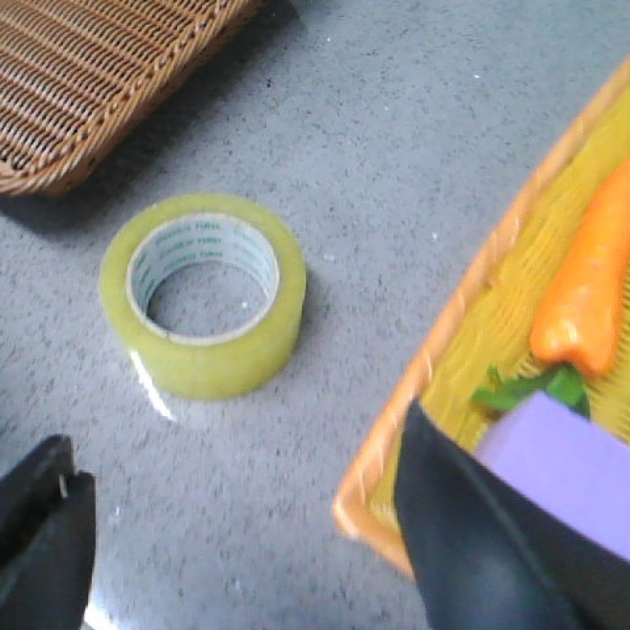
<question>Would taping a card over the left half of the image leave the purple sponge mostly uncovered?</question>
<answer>yes</answer>
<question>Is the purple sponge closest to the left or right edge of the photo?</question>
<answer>right</answer>
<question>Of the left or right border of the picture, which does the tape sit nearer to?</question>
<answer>left</answer>
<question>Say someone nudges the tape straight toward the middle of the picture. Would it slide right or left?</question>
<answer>right</answer>
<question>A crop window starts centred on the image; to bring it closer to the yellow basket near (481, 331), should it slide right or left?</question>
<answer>right</answer>
